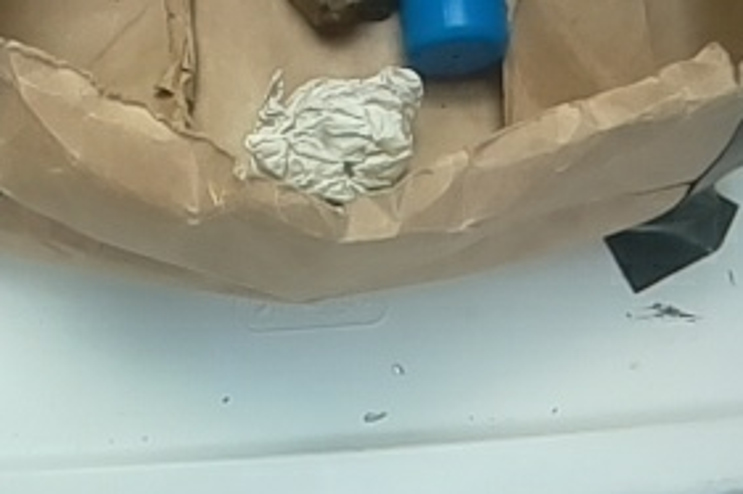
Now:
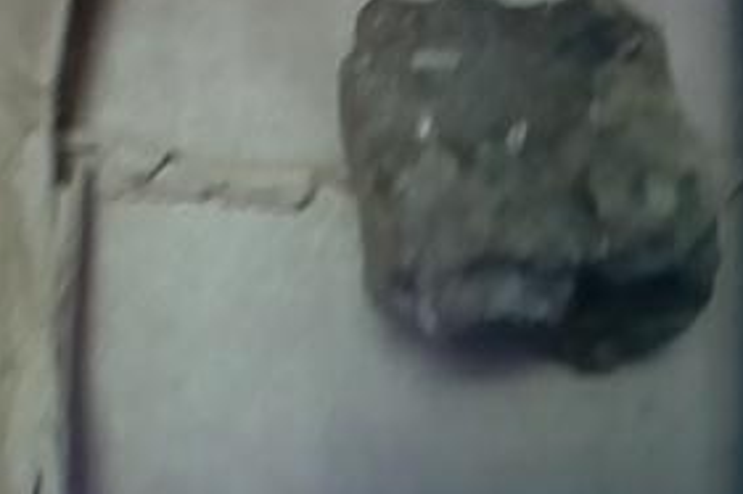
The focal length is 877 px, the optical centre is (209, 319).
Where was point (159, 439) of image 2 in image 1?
[217, 45]
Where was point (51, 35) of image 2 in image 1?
out of view
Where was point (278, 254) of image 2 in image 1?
out of view
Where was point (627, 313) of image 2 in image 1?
out of view
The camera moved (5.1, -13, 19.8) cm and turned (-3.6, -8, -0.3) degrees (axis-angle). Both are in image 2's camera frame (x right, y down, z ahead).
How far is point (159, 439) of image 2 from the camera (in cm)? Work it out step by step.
Same point in image 1: (217, 45)
Lens distortion: small
Corrected for the turn = (217, 45) rotated by (3.6, 8, 0.3) degrees = (344, -20)
Shift in y = -20 − 439 = -459 px
Pixels from centre = -20 − 319 = -339 px
Depth = (focal length × move down − pixels from centre × move ahead) / shift = (877 × (-13) − (-339) × 19.8) / (-459) = (-11401 − (-6712.2)) / (-459) = -4688.8 / (-459) = 10.2 cm
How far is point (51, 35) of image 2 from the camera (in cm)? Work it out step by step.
Same point in image 1: out of view, so can't triangulate
Estimated depth ≈ 9.7 cm
